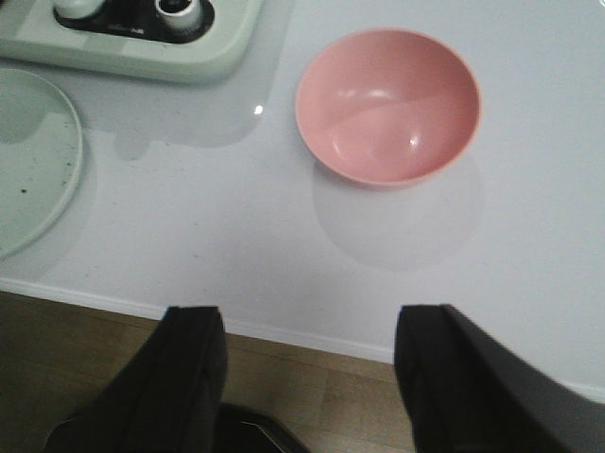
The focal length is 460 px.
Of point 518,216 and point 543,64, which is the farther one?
point 543,64

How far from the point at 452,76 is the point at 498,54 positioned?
0.321ft

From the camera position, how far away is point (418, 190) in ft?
1.238

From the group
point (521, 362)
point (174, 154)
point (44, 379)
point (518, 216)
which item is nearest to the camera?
point (521, 362)

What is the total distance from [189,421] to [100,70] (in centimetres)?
38.8

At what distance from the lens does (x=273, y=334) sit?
0.344 m

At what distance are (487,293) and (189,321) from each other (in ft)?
0.965

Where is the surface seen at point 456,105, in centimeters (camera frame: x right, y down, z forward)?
(11.9, -8.4, 35.5)

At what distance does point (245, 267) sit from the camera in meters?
0.361

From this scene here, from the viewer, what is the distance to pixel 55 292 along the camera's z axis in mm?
361

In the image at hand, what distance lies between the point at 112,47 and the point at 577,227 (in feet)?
1.266

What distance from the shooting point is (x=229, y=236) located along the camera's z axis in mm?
370

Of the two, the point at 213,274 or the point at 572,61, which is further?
the point at 572,61

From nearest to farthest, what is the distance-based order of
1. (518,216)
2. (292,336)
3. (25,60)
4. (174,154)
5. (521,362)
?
1. (521,362)
2. (292,336)
3. (518,216)
4. (174,154)
5. (25,60)

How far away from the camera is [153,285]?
14.12 inches

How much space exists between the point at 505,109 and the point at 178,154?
28.1 centimetres

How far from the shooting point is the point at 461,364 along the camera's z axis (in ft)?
0.294

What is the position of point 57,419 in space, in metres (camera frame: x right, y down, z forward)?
(-0.545, 0.459, 1.056)

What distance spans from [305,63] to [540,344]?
0.978 ft

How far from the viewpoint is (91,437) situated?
73 millimetres

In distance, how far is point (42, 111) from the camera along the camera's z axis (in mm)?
412

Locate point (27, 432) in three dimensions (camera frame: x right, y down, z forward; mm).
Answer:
(-609, 486, 1049)
